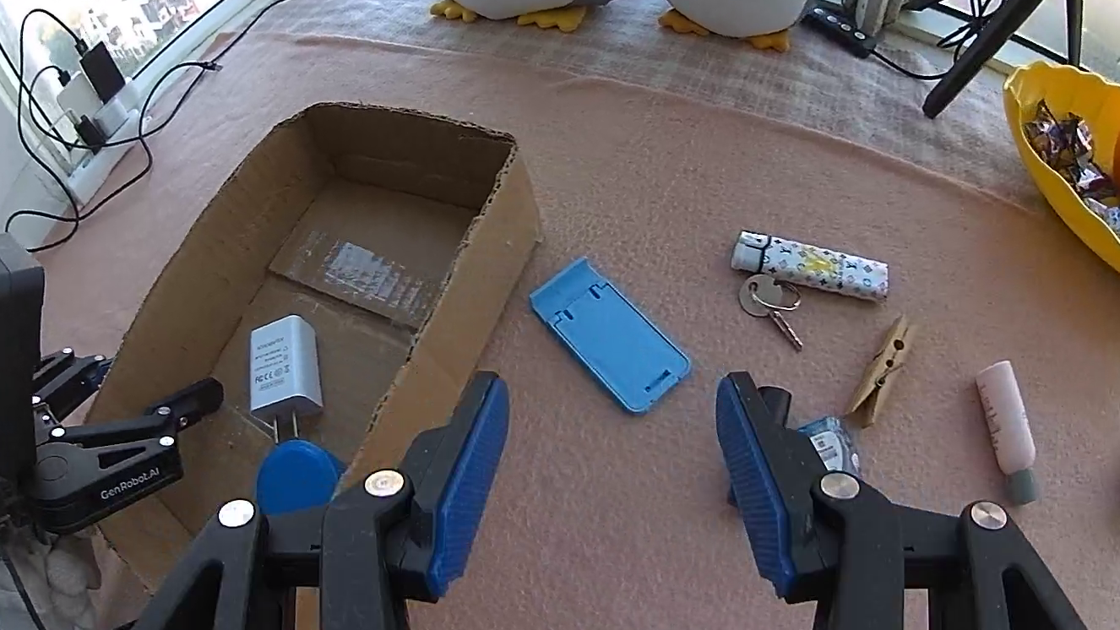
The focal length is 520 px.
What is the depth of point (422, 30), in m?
0.421
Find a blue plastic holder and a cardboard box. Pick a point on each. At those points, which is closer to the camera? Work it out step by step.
Blue plastic holder: at (624, 350), depth ≈ 23.2 cm
Cardboard box: at (389, 229), depth ≈ 28.0 cm
Comparison: 23.2 < 28.0
Closer to the camera: blue plastic holder
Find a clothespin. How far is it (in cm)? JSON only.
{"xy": [872, 388], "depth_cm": 20.5}
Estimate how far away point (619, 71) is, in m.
0.359
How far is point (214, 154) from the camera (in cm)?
35.2
